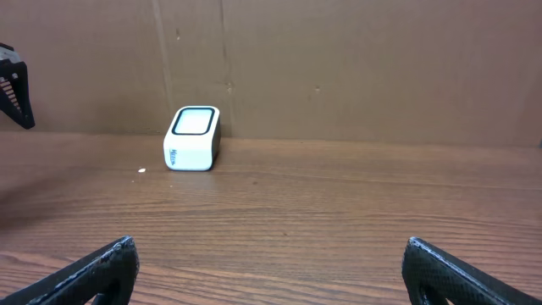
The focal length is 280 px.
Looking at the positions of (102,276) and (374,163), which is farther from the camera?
(374,163)

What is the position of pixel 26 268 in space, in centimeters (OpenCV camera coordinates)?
(-28.3, 13.6, 31.8)

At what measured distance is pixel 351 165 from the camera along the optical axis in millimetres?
518

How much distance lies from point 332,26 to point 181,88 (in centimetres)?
34.9

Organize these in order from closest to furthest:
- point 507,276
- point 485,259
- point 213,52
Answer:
point 507,276 < point 485,259 < point 213,52

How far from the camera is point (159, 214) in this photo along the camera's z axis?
1.314 ft

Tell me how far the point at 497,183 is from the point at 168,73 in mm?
668

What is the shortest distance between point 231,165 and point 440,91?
0.445 metres

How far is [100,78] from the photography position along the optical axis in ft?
2.107

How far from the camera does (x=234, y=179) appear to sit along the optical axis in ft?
1.585

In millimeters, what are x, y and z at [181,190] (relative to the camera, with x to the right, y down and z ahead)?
(-145, 64, 457)

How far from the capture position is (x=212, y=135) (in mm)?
502

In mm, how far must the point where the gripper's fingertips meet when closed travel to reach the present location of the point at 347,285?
234

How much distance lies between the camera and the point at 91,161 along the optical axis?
0.558 m

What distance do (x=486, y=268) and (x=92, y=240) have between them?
475 millimetres

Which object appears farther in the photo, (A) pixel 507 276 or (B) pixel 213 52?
(B) pixel 213 52

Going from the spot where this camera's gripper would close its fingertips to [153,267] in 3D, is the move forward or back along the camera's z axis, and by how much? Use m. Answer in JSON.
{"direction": "forward", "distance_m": 0.220}

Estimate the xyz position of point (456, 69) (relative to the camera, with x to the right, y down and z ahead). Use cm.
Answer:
(36.5, -15.9, 53.0)

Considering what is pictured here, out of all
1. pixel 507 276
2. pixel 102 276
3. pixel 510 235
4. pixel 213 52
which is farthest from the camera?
pixel 213 52

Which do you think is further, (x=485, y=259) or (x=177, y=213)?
(x=177, y=213)

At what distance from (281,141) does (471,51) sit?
1.330ft

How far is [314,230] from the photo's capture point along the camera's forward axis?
363mm

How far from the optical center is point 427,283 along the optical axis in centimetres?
8.1

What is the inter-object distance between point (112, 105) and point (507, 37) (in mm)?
841

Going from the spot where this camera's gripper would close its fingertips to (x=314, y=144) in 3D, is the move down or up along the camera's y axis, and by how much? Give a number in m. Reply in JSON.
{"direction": "up", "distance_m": 0.050}

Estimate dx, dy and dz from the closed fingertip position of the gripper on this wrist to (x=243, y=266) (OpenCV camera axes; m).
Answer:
(-0.028, 0.097, 0.218)

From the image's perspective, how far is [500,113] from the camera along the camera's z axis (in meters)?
0.551
